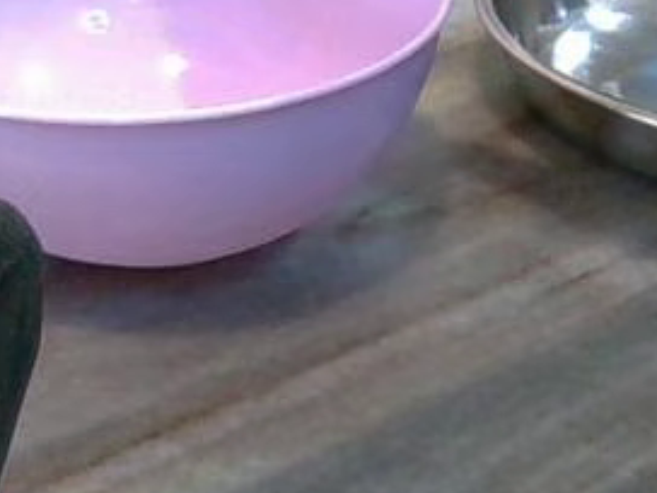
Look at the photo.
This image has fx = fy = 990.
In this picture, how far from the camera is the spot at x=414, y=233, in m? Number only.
0.247
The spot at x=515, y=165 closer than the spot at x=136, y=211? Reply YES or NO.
NO
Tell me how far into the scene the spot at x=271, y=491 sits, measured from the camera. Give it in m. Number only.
0.182
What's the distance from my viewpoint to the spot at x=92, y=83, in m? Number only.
0.274
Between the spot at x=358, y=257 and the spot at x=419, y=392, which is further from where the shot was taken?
spot at x=358, y=257
